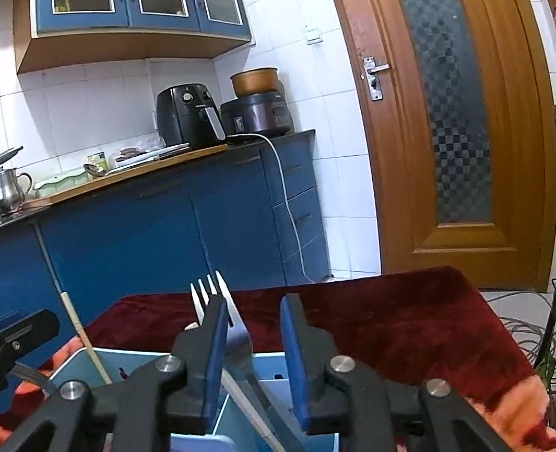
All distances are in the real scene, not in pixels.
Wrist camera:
How far off is the point at (363, 243) from the point at (113, 45)? Answer in a sentence.
I'd say 56.6 inches.

From this vantage point, how far off is the point at (152, 444)? Tell me briefly.
About 2.0 inches.

100 inches — is the point at (363, 243) closer than that to the camera? Return a boolean.
True

Judging by depth only, is the point at (160, 152) nearer to the viewer than the point at (13, 273)? Return a boolean.
False

How far away from the viewer does the point at (321, 50) sit? Answer in a sentence.
That's 51.4 inches.

Is distance camera to the point at (113, 45) smaller than 16 inches? Return a boolean.
False

